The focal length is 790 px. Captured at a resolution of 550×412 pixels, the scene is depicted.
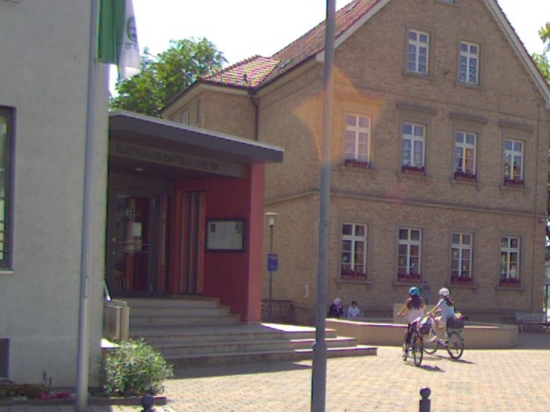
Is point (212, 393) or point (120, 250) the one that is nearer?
point (212, 393)

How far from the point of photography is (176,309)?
17590mm

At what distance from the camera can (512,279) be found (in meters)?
33.3

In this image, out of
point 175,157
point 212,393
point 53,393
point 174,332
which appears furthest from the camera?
point 175,157

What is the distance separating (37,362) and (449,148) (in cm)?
2450

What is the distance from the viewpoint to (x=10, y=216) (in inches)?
421

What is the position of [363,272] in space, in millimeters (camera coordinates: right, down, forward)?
(3450, 2478, 30860)

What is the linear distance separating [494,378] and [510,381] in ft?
1.11

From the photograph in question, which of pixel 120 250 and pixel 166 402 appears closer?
pixel 166 402

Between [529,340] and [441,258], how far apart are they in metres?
9.09

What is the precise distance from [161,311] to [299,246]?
47.8ft

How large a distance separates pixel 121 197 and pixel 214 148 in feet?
17.9

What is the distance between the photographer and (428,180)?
32135 mm

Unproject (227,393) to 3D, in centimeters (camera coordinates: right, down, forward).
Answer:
(-59, 231, 1028)

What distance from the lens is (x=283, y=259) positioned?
1275 inches

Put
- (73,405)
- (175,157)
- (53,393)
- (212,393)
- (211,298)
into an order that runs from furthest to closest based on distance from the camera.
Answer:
1. (211,298)
2. (175,157)
3. (212,393)
4. (53,393)
5. (73,405)

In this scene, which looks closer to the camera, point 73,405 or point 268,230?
point 73,405

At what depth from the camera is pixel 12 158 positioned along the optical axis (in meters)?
10.8

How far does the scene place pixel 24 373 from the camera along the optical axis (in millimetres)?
10597

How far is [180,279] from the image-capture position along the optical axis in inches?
784

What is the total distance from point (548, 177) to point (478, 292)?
10364 mm

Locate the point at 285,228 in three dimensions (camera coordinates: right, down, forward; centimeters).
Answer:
(47, 89, 3253)

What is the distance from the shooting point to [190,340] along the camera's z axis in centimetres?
1414
